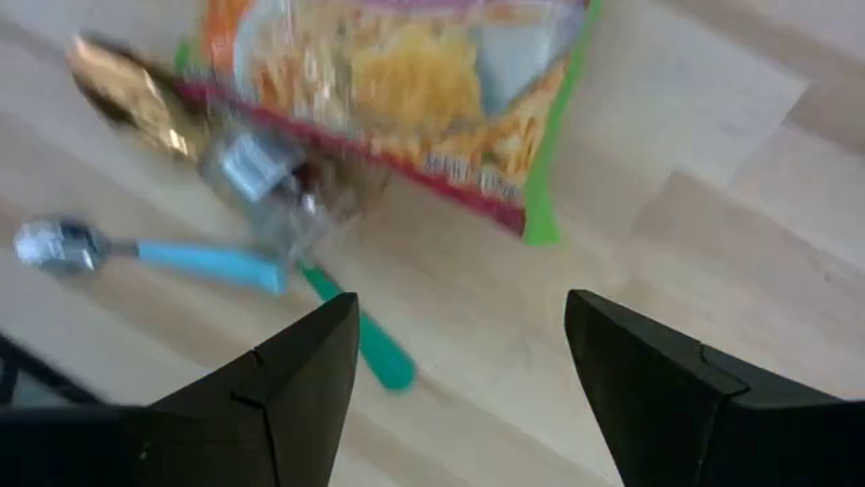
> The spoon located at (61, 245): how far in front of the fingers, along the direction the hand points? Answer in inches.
4.4 inches.
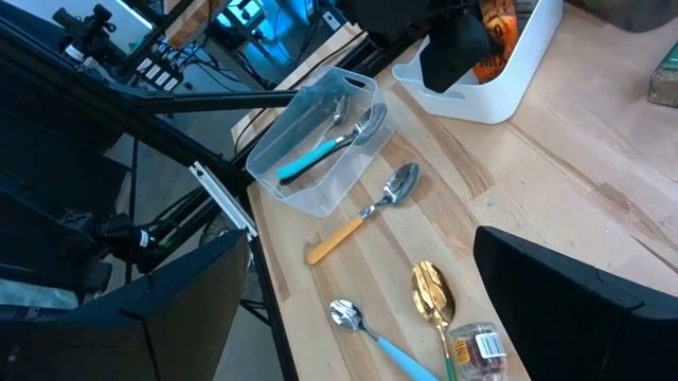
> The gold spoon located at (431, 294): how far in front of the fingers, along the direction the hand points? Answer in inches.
7.2 inches.
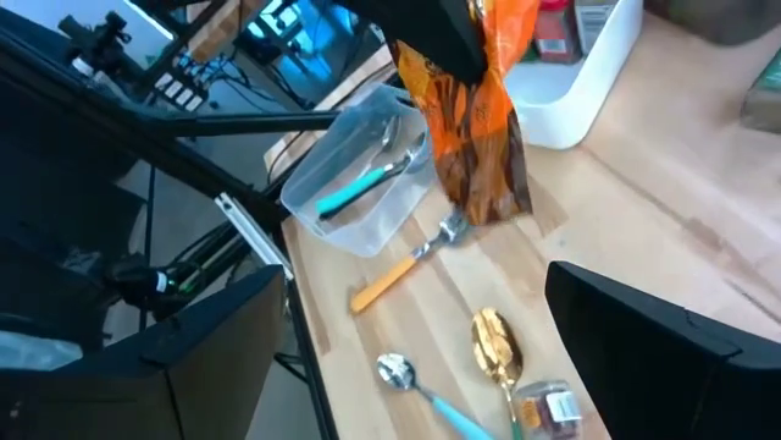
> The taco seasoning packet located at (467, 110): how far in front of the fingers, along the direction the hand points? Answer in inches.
2.6 inches.
